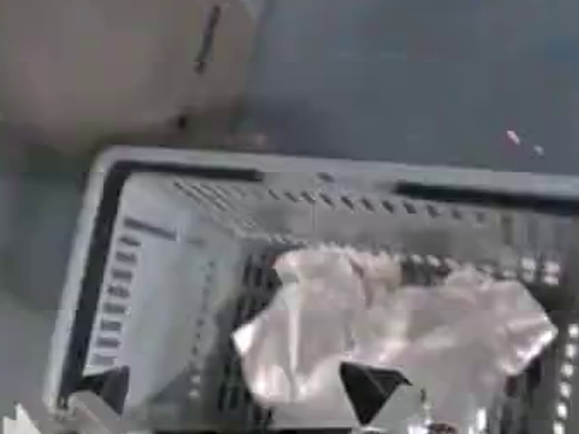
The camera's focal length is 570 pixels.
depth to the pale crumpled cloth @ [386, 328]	56.3 cm.
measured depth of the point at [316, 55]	68.5 cm.
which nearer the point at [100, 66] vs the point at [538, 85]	The point at [100, 66].
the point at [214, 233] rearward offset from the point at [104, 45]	12.7 cm.
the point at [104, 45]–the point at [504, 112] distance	38.6 cm.
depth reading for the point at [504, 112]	59.1 cm.
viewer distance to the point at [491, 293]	53.9 cm.
